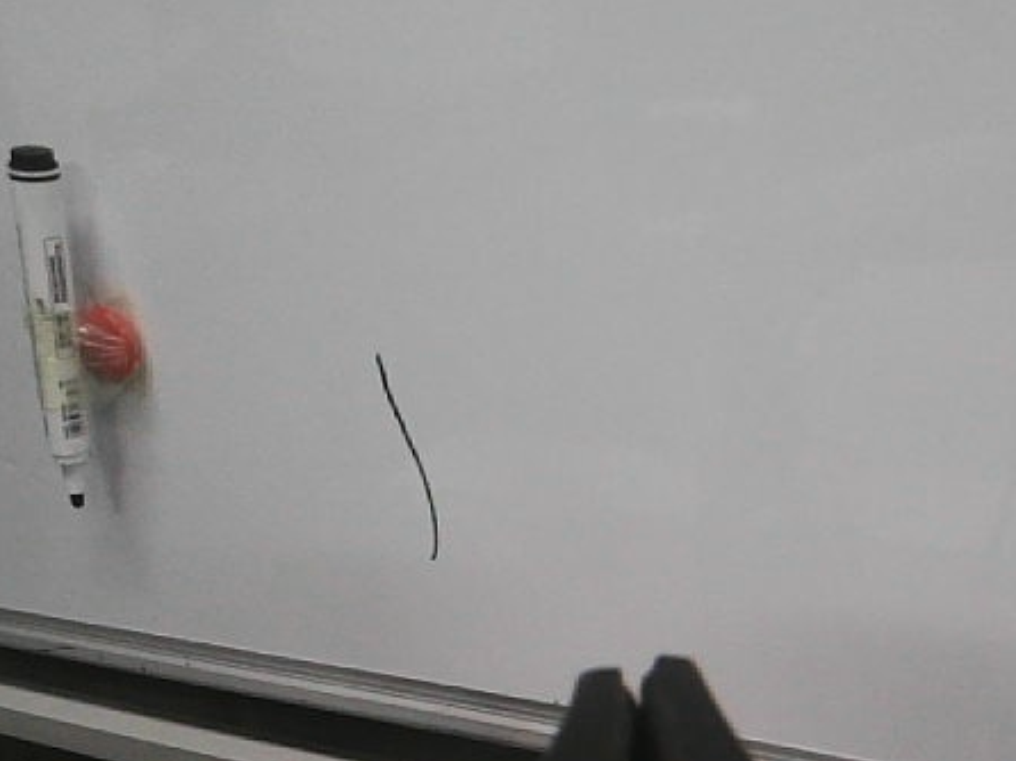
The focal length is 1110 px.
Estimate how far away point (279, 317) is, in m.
0.384
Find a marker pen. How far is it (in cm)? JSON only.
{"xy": [51, 297], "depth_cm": 39.0}
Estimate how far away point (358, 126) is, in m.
0.344
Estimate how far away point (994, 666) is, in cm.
33.0
